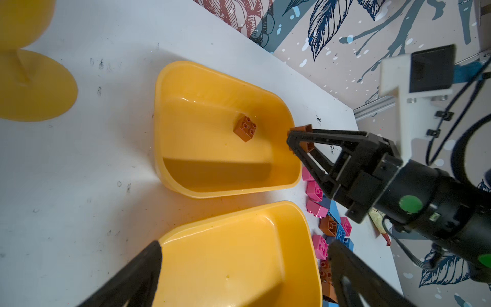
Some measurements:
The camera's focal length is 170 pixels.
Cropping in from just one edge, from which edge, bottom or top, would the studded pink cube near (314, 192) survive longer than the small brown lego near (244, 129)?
top

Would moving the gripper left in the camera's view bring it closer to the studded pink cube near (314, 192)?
no

